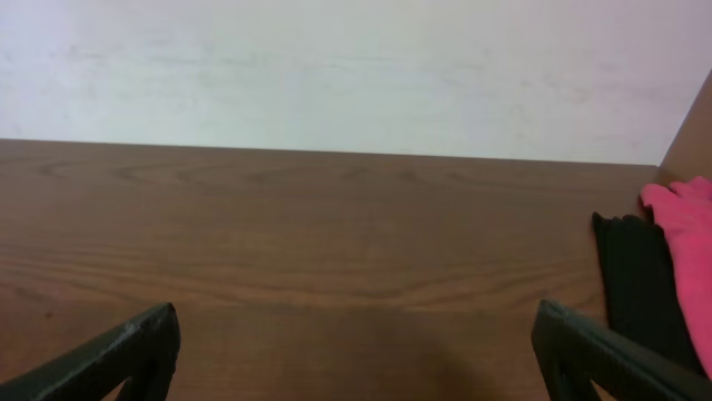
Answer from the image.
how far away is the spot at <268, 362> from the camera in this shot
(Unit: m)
about 0.271 m
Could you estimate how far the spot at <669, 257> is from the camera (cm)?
about 36.4 cm
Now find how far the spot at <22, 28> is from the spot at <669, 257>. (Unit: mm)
about 868 mm
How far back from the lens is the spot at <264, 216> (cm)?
about 44.0 cm
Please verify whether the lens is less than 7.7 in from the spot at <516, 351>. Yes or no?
no
